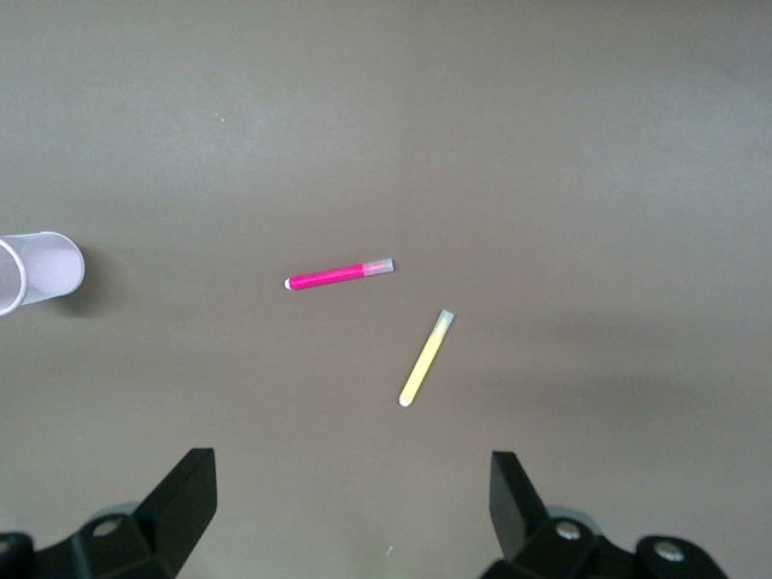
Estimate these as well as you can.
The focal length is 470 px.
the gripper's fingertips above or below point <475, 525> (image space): Above.
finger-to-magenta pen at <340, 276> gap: 41 centimeters.
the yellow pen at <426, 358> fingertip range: 42 centimeters.
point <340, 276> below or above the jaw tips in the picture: Above.
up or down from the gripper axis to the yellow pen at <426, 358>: Down.
